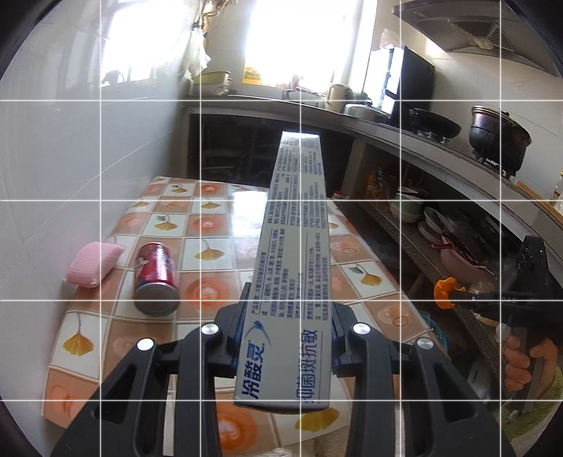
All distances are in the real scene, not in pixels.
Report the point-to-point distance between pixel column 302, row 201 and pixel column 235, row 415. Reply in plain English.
About 8.8 in, straight-line.
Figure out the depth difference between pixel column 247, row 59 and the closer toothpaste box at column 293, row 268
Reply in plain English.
44.2 in behind.
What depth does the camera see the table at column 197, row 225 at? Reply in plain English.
Estimated at 18.0 in.
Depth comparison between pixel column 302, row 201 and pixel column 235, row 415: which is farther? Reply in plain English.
It would be pixel column 235, row 415.
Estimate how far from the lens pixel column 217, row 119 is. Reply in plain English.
Looks like 52.5 in.
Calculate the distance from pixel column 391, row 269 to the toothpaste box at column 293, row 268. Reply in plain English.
Roughly 49.5 in in a straight line.
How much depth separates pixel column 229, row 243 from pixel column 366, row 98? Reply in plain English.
Something like 33.9 in.
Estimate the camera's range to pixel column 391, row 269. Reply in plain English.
About 45.8 in from the camera.
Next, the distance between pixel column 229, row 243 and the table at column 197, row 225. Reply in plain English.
Close to 3.8 in.
